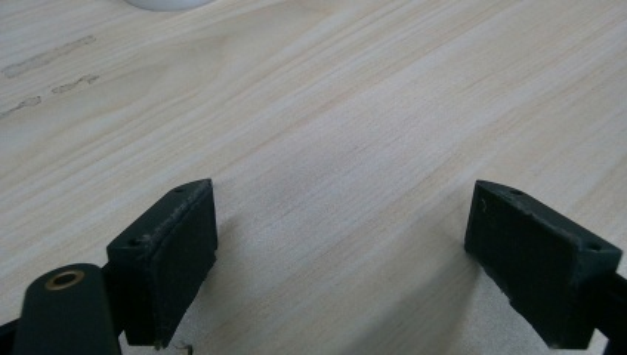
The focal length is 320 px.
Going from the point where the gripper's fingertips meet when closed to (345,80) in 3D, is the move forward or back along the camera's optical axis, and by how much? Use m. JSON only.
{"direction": "forward", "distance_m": 0.024}

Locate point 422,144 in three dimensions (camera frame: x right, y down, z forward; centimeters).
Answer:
(4.1, -1.3, 12.2)

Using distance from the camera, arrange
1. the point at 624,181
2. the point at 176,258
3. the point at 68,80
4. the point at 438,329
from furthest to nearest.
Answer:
1. the point at 68,80
2. the point at 624,181
3. the point at 438,329
4. the point at 176,258

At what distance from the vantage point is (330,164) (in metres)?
0.118

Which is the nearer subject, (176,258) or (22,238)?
(176,258)

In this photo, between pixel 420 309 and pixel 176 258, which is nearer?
pixel 176 258

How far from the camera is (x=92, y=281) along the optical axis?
0.185 feet

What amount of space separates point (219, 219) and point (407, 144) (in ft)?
0.243

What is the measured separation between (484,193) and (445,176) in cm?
3.3

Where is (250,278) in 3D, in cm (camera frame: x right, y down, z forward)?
(-2.0, 3.1, 9.9)

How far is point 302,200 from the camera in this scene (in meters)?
0.111

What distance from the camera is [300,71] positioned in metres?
0.140

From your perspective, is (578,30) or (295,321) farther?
(578,30)

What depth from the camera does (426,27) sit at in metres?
0.154

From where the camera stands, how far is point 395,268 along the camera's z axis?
0.330ft

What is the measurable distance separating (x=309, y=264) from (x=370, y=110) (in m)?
0.066

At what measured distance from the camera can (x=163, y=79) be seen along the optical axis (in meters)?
0.138

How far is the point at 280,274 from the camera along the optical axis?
3.93 inches

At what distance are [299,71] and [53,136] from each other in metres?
0.101

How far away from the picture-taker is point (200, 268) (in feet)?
0.262

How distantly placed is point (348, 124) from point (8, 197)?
12.5 cm

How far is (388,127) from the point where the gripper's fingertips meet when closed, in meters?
0.036

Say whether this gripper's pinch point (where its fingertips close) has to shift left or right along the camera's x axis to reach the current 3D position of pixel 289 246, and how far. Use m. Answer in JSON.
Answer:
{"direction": "left", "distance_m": 0.018}

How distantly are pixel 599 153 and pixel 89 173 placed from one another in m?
0.190

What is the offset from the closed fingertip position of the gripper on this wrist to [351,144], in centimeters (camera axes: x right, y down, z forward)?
(0.5, -2.0, 0.9)

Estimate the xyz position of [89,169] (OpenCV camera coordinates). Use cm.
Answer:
(-8.2, -0.3, 11.7)

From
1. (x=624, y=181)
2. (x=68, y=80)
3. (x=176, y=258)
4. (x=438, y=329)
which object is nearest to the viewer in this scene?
(x=176, y=258)
